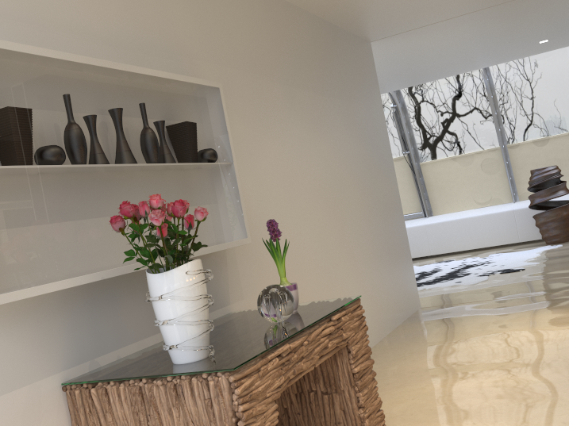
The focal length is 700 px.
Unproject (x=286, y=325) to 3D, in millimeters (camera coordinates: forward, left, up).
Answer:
(3098, -7, -496)

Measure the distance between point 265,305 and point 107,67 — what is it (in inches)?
49.4

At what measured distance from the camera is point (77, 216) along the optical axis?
2.70 meters

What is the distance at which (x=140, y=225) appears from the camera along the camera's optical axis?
271 centimetres

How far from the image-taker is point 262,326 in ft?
10.5

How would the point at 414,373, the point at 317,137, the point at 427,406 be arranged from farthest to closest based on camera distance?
the point at 317,137 → the point at 414,373 → the point at 427,406

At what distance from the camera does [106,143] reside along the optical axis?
2.94 meters

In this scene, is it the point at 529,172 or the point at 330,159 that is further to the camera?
the point at 529,172

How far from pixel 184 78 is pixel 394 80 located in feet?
23.7

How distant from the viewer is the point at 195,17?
4.18 meters

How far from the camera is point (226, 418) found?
2.40 meters

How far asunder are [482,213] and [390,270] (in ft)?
19.8

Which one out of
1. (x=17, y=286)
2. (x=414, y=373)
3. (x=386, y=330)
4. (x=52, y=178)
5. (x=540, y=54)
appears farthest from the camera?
(x=540, y=54)

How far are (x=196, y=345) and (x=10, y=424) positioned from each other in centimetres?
70

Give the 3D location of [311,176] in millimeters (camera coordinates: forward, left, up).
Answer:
(5403, -206, 280)

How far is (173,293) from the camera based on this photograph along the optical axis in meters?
2.56

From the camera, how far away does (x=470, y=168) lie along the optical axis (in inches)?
496

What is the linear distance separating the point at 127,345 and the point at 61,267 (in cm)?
66

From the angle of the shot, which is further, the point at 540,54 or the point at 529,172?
the point at 529,172

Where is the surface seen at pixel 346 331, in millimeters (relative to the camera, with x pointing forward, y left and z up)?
(3377, -296, -570)

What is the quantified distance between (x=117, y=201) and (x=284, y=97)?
249cm

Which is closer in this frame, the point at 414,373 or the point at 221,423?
the point at 221,423

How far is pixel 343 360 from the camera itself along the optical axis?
3432 mm
